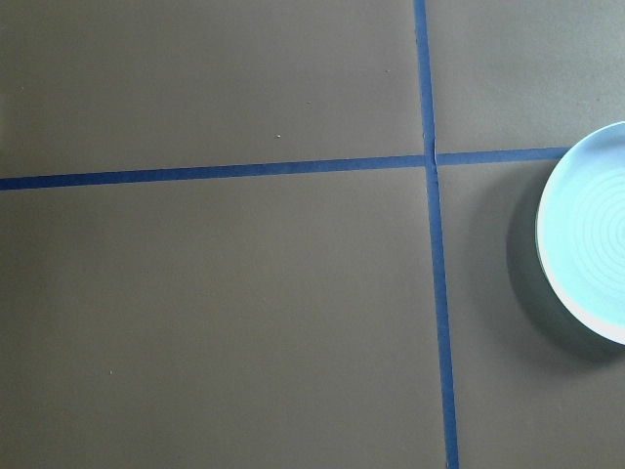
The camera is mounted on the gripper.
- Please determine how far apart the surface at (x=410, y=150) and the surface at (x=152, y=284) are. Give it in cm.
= 24.3
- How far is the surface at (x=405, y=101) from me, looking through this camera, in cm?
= 39.1
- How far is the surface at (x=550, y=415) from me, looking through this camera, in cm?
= 38.0
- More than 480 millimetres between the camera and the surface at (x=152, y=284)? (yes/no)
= no
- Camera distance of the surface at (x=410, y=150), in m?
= 0.389
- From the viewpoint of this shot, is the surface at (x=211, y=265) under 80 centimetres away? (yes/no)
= yes
